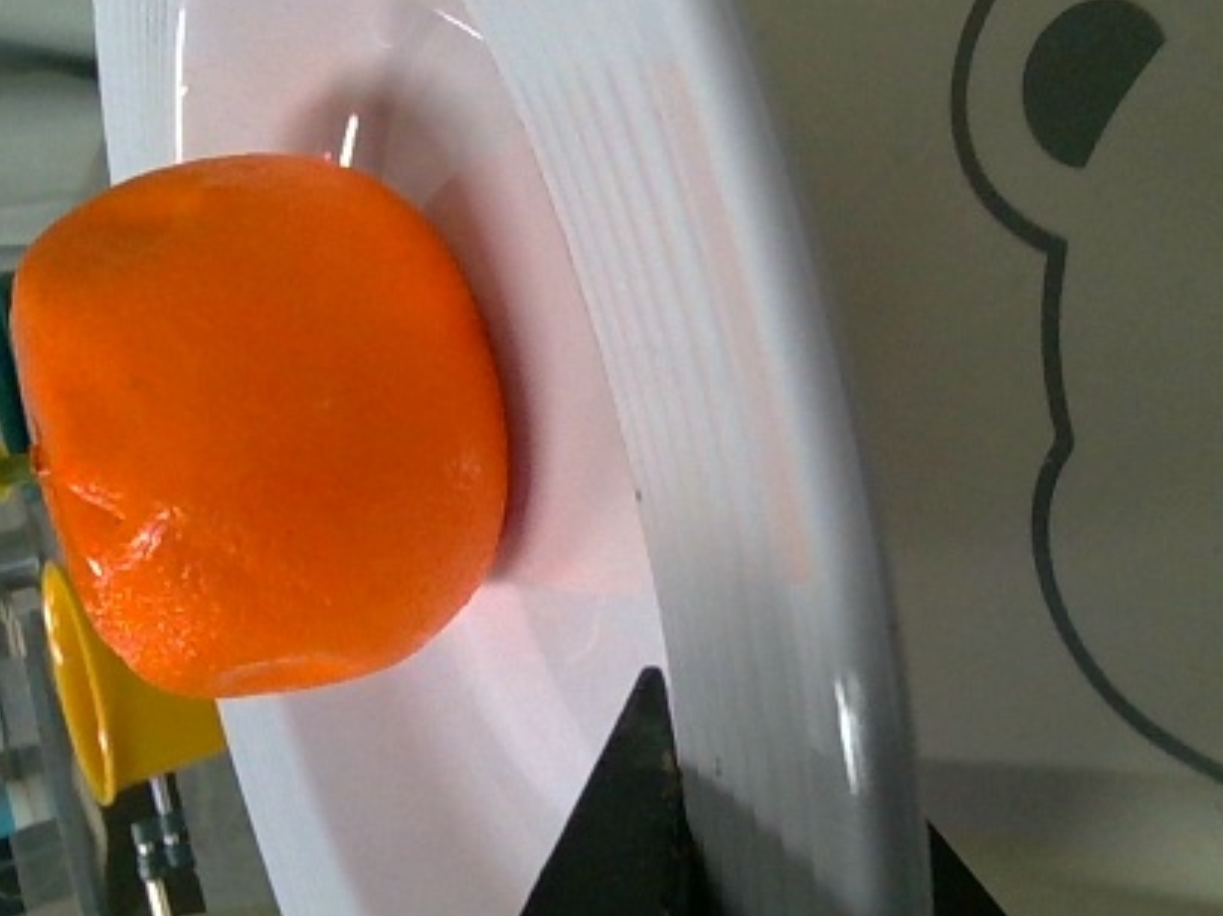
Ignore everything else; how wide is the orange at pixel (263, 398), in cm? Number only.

5.3

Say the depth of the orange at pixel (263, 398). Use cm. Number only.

13.3

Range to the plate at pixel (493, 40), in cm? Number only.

7.7

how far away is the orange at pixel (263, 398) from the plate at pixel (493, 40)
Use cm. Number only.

6.7

